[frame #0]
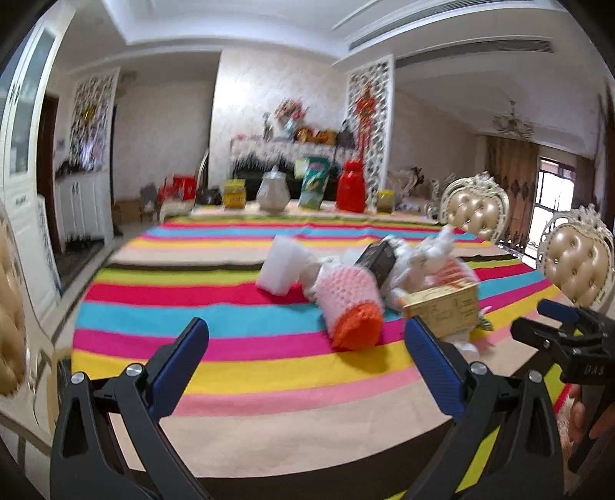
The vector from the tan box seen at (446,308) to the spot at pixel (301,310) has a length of 0.2 metres.
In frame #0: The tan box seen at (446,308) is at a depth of 0.2 metres.
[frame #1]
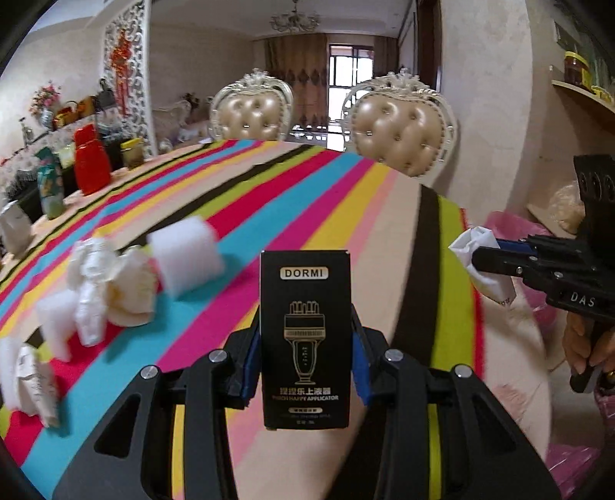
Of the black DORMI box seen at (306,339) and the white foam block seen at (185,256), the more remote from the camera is the white foam block.
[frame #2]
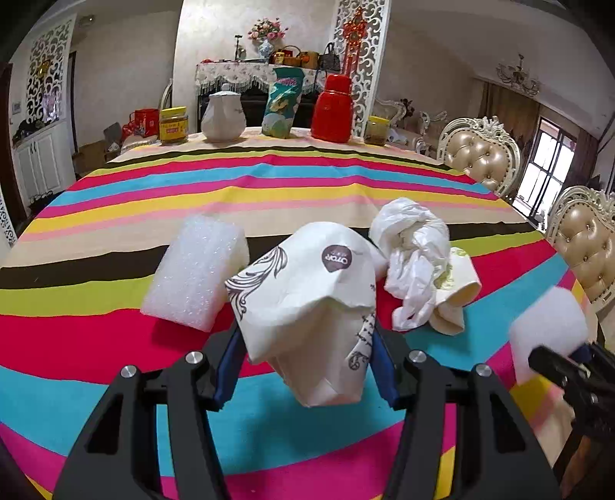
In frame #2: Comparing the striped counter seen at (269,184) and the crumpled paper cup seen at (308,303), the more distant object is the striped counter.
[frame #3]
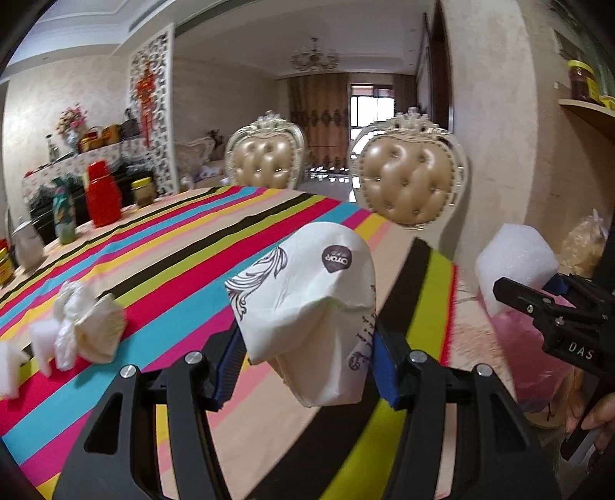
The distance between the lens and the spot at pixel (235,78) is 3.4 metres.
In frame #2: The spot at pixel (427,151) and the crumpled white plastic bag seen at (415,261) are 3.8 metres apart.
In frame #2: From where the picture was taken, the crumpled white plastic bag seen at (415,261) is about 0.2 metres away.
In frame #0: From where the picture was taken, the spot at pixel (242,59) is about 2.1 metres away.
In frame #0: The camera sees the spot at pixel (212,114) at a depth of 2.3 metres.
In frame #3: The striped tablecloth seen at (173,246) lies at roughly 0.4 metres from the camera.
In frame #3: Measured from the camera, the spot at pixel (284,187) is 1.3 metres away.
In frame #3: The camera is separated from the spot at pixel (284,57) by 3.2 metres.
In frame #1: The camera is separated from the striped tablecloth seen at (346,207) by 0.4 metres.
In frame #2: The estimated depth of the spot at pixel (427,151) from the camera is 3.1 metres.
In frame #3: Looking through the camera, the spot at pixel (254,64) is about 3.4 metres away.
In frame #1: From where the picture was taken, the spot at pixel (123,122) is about 1.7 metres away.
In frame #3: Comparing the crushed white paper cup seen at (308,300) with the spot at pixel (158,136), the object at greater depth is the spot at pixel (158,136).
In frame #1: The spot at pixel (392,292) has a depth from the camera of 0.2 metres.
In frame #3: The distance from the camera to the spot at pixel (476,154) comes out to 0.7 metres.
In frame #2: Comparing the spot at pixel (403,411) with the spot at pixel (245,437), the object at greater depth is the spot at pixel (403,411).
